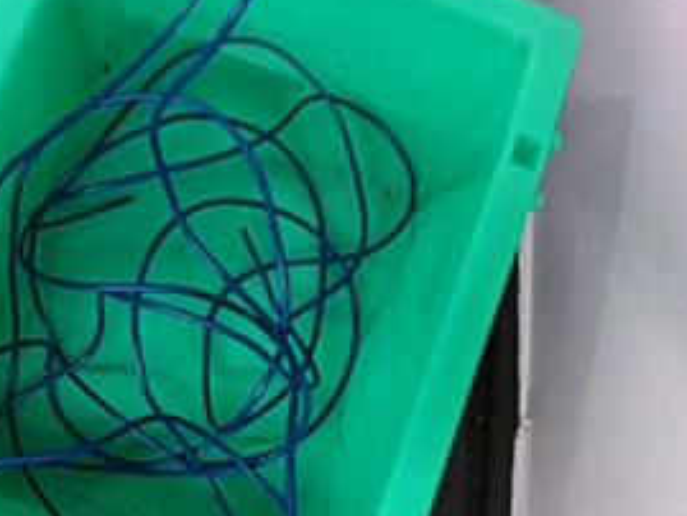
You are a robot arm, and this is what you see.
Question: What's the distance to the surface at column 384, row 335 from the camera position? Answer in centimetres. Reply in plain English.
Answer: The surface at column 384, row 335 is at a depth of 22.2 cm.

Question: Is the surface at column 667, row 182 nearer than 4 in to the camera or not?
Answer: No

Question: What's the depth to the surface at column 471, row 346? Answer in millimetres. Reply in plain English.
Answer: Seen from the camera, the surface at column 471, row 346 lies at a depth of 175 mm.

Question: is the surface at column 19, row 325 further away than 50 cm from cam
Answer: No

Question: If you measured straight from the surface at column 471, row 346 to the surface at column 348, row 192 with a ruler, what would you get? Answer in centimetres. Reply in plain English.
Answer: Between the surface at column 471, row 346 and the surface at column 348, row 192, the distance is 8.8 cm.

